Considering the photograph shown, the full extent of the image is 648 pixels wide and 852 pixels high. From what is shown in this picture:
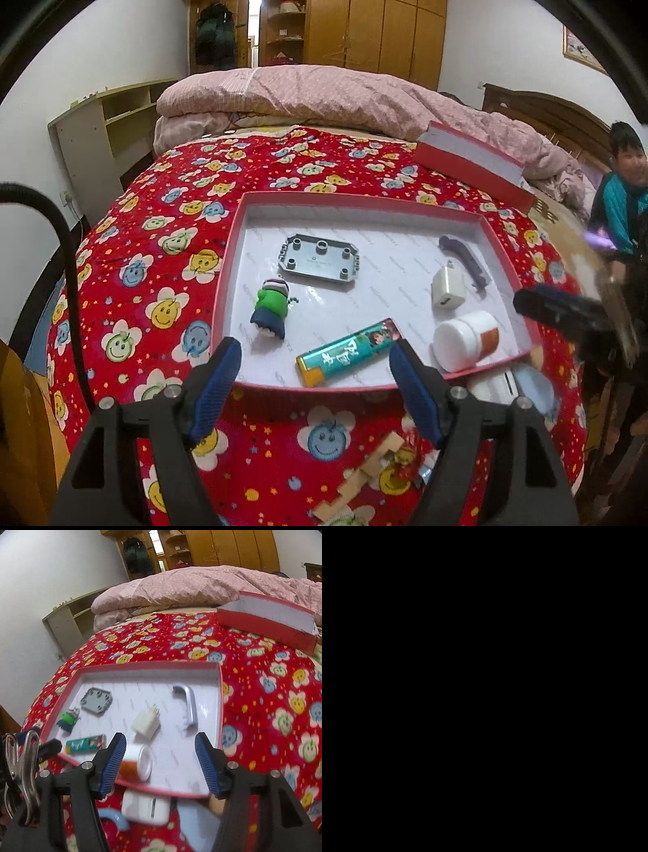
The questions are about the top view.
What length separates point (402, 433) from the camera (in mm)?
142

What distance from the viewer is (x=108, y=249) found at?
21.4cm

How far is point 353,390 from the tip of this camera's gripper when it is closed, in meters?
0.041

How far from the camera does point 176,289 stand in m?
0.193

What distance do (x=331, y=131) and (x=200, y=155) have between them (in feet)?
1.235

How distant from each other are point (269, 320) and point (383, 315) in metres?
0.093

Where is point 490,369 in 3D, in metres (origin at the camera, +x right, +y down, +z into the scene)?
(0.144, 0.075, 0.155)

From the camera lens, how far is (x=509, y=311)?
207 millimetres

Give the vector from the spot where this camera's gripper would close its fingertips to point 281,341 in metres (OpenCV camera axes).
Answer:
(-0.024, 0.012, 0.046)

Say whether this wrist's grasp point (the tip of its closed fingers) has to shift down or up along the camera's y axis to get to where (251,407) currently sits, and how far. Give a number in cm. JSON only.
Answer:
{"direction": "down", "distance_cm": 5.3}

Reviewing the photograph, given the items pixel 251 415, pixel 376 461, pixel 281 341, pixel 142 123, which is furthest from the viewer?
pixel 142 123

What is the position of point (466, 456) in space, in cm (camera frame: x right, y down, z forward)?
(4.1, 4.9, 4.4)

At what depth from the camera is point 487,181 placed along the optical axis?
1.223 ft

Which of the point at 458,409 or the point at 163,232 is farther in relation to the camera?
the point at 163,232

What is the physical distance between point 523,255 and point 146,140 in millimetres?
2180

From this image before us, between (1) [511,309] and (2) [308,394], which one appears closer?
(2) [308,394]

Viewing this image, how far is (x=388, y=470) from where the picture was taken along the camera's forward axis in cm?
12.5

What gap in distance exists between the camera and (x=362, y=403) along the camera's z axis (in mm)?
156

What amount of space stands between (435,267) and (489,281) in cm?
6.4

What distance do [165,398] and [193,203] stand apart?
10.33 inches

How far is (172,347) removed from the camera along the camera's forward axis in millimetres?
164

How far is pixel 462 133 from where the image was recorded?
0.457 metres

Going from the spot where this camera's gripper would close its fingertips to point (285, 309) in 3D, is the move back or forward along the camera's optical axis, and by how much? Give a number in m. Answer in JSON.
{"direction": "forward", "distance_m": 0.048}

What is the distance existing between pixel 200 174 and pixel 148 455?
375mm

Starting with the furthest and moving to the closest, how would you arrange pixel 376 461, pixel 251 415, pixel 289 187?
pixel 289 187, pixel 251 415, pixel 376 461

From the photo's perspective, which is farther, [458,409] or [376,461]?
[376,461]

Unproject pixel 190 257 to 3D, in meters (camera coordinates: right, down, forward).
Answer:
(-0.115, -0.018, 0.210)
